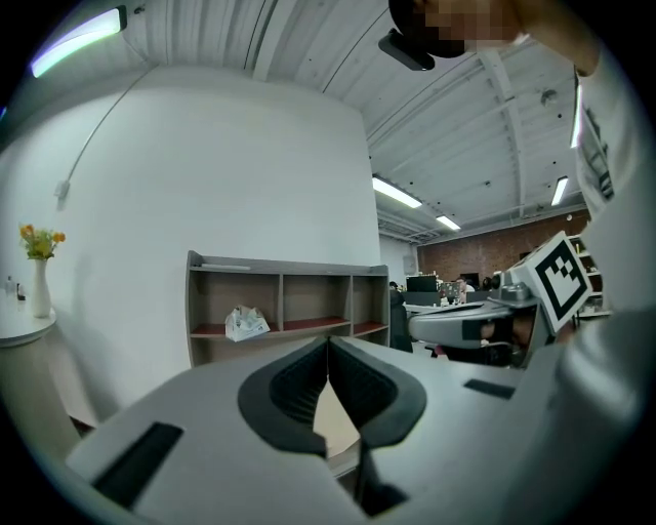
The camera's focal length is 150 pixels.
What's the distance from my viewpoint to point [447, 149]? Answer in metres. 1.501
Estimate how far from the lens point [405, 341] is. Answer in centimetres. 125.2
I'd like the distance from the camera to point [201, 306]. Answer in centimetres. 47.9
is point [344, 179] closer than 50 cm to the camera no
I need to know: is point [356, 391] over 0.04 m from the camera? yes
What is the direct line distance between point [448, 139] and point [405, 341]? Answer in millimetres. 2434
